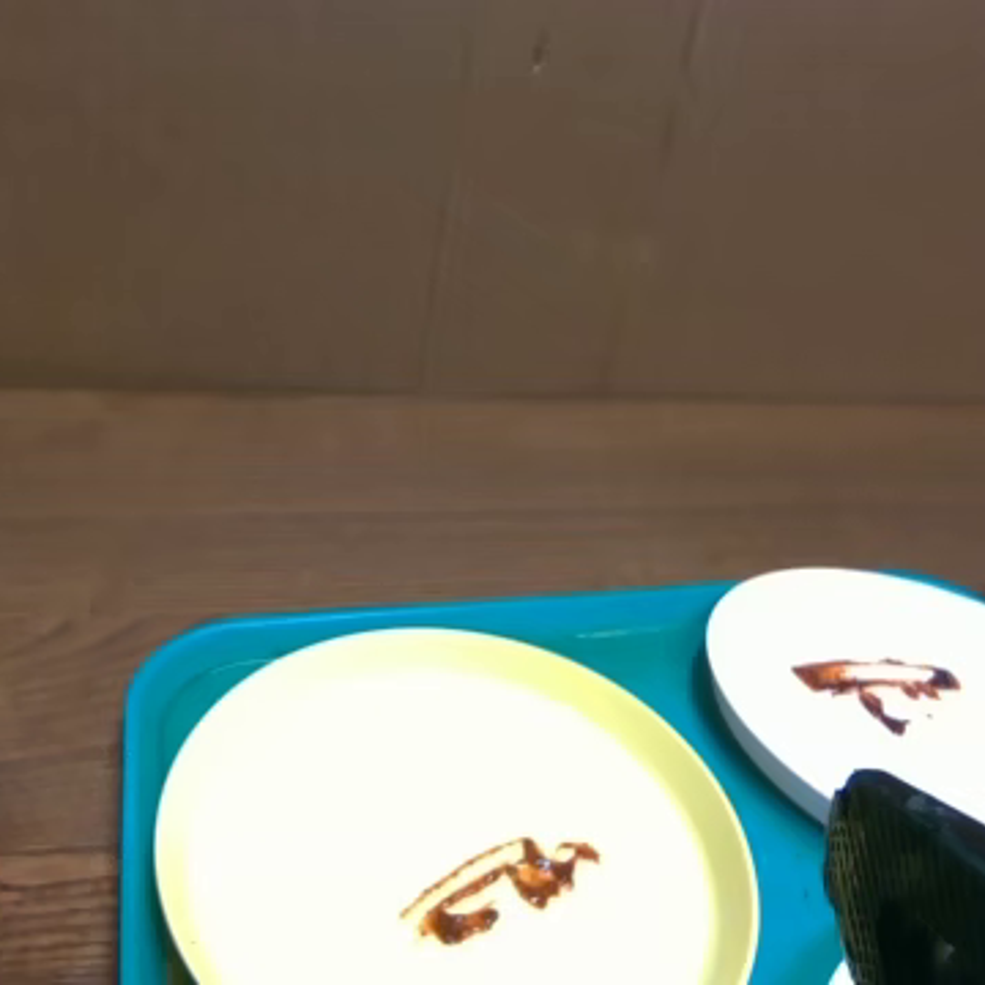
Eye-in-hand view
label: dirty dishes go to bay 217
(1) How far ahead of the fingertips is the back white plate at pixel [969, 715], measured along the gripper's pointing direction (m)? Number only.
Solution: 0.224
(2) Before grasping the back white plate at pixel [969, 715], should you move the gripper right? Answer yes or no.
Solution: Yes
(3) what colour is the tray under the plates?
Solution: the tray is teal blue.
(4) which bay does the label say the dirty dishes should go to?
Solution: the label says they go to bay 217.
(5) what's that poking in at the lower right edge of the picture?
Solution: it's a dark, textured gripper finger.
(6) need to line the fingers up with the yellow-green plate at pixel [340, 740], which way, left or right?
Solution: left
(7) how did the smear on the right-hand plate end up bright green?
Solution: it's not green, it's reddish brown.
